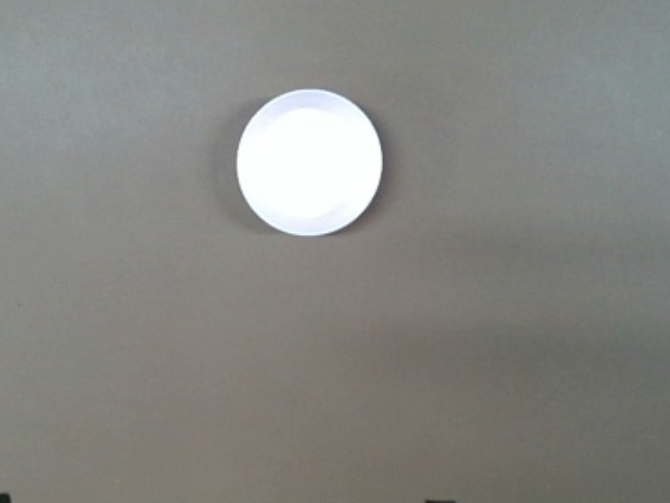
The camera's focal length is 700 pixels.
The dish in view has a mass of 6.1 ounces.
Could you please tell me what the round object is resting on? A plain grey-brown surface
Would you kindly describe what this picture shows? A round white dish, like a plate or shallow bowl, sits alone on a plain grey-brown surface, with small dark bits at the bottom edge of the view.
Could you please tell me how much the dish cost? I can't tell from the photo
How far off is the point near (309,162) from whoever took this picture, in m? 0.615 m.
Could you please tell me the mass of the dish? 6.1 ounces
